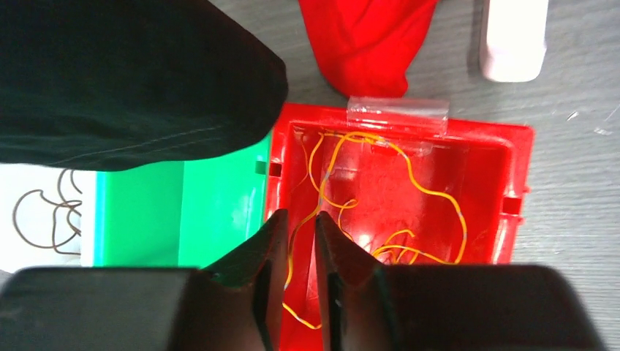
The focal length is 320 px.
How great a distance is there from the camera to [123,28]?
2.48 inches

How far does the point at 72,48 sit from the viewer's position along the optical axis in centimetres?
5.9

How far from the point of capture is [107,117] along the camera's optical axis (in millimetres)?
75

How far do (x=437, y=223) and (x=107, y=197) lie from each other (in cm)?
22.0

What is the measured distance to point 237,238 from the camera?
0.26 meters

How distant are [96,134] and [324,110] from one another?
101 mm

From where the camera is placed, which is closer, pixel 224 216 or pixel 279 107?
pixel 279 107

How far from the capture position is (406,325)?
0.03 m

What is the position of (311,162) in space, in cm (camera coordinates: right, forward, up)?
(0.4, 20.8, 1.1)

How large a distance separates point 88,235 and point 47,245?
0.461 ft

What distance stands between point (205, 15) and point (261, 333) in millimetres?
82

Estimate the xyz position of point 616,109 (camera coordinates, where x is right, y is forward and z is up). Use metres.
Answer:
(0.183, 0.185, 0.041)

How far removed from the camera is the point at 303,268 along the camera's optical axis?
0.735 ft

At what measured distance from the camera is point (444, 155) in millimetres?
211

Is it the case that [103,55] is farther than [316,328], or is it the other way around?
[316,328]

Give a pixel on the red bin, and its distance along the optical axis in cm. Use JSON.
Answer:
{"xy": [520, 168], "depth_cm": 13.4}

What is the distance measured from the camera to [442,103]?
0.14 meters

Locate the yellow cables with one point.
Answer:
[432,192]

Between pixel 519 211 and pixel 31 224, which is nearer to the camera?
pixel 519 211
